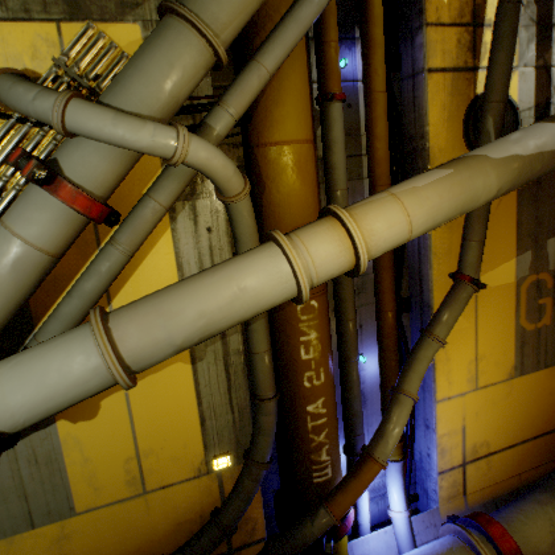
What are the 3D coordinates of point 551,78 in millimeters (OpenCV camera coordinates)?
(3409, -2486, 5189)

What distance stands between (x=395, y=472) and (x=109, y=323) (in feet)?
14.4

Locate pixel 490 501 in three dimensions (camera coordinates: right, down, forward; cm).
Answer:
(303, 317, 617)

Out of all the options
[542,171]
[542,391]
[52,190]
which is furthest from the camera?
[542,391]

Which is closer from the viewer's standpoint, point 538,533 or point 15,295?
point 15,295

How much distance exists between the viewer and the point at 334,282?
4.88 metres

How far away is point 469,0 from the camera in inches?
181

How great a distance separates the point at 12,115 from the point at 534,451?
7.71m

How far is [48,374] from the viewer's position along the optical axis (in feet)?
9.12

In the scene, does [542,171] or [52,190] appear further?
[542,171]

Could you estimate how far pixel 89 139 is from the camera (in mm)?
3005

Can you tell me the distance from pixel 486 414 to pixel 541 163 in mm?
3625

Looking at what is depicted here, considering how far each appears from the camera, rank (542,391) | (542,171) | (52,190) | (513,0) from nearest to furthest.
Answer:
(52,190)
(542,171)
(513,0)
(542,391)

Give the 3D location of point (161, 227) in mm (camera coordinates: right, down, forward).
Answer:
(-1103, -479, 3995)

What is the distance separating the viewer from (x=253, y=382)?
4431mm

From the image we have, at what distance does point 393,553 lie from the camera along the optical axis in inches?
222

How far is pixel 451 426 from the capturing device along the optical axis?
5.74m

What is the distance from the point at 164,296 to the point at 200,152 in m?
1.12

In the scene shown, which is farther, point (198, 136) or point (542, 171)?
point (542, 171)

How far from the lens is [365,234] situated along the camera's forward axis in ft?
11.0

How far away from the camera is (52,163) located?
119 inches

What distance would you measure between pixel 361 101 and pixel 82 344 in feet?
13.0

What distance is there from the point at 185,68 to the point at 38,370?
238cm
